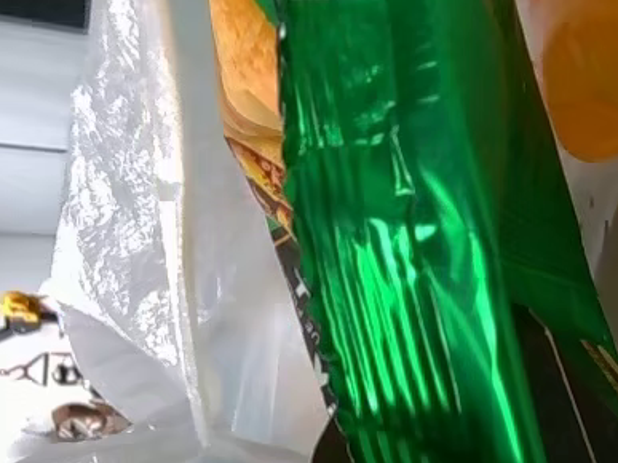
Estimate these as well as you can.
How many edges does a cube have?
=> A cube has twelve edges.
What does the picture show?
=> A close-up of a shiny green foil packet beside crinkled, translucent plastic, with white surfaces and a few small items in the background.
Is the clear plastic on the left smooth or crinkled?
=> Crinkled
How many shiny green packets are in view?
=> There is one shiny green packet.
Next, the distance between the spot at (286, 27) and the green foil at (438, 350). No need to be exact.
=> 36 mm.
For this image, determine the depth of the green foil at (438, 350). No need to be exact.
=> 58 mm.
